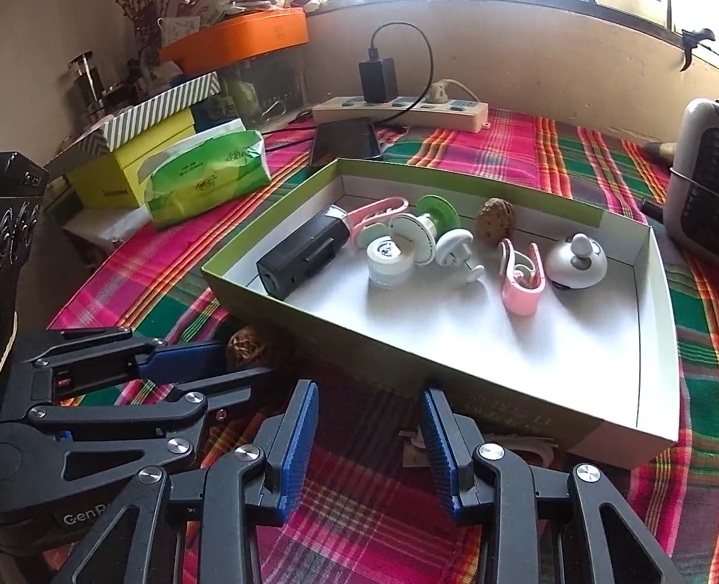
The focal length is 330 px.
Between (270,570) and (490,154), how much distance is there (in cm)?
36.3

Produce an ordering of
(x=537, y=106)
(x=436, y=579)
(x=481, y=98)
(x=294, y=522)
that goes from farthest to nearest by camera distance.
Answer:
(x=481, y=98) → (x=537, y=106) → (x=294, y=522) → (x=436, y=579)

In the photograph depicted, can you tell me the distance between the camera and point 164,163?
0.911 ft

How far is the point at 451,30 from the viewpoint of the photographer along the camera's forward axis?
0.40 metres

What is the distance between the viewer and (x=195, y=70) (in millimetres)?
429

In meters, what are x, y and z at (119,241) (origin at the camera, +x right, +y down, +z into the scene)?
(-0.290, -0.064, 0.321)

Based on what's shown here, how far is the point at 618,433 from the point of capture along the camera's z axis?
0.270 feet

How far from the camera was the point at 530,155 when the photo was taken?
1.005 feet

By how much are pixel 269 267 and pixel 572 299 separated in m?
0.17

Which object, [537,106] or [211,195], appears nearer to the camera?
[211,195]

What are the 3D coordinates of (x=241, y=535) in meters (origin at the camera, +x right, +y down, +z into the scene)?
(-0.024, 0.048, 0.050)

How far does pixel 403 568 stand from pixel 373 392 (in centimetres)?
8.0

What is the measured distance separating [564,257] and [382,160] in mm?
208

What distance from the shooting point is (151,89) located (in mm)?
475

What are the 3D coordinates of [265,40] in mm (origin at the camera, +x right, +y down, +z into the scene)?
(-153, -407, 405)

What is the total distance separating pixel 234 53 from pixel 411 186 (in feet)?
1.35

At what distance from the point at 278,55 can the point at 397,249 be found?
52.5cm

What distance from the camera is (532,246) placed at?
175mm

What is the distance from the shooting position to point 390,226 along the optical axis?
195mm

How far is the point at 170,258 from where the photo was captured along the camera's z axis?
0.26m

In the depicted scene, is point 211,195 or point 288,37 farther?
point 288,37

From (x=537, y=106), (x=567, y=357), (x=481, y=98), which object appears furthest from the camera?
(x=481, y=98)

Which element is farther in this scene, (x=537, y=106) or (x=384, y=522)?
(x=537, y=106)
